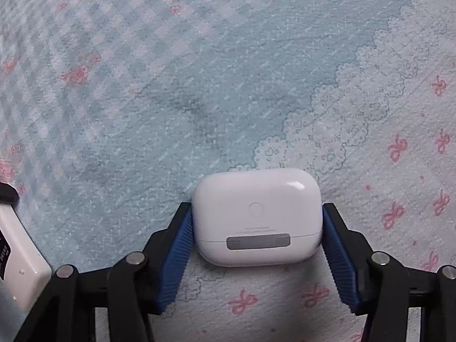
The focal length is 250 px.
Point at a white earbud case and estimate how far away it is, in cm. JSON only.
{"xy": [255, 197], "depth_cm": 10.3}
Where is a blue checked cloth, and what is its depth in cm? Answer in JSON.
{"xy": [214, 28], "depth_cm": 13.7}
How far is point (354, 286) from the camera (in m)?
0.063
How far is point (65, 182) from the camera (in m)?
0.123
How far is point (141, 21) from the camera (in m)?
0.138
